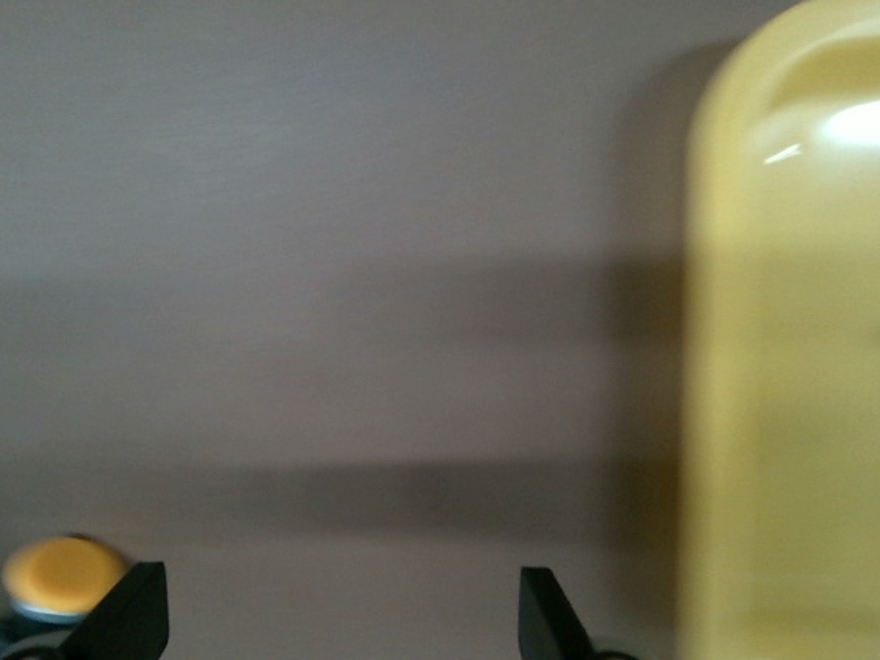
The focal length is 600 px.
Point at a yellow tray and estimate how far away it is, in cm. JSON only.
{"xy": [781, 394], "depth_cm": 21.8}
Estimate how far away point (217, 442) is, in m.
0.245
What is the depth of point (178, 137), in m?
0.219
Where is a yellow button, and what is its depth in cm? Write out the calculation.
Pixel: (55, 577)
Opposite edges: (64, 538), (64, 620)
Span in the image = 620 - 538 = 82 px
Real span ≈ 3.4 cm
Distance = focal length * real span / span in the image = 600 * 3.4 / 82 = 24.9 cm
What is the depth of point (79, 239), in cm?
23.1
